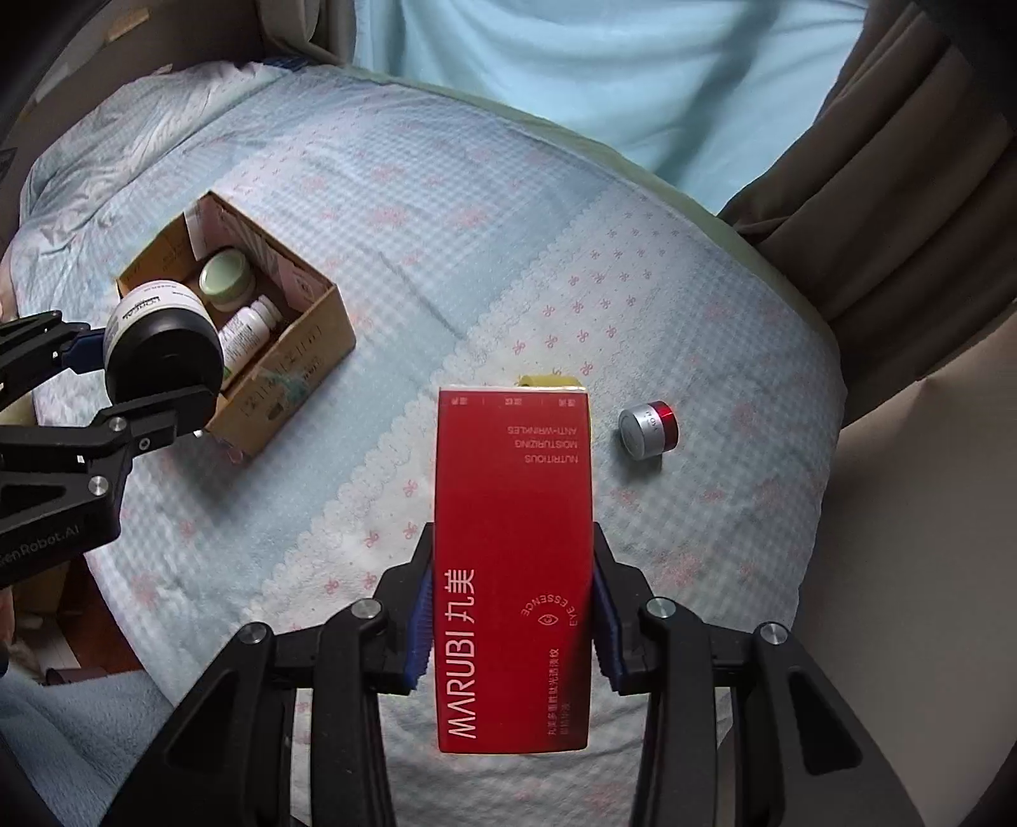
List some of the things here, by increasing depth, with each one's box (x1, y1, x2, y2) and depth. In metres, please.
- open cardboard box: [117, 192, 355, 455], 0.309 m
- white plastic bottle: [219, 295, 283, 390], 0.327 m

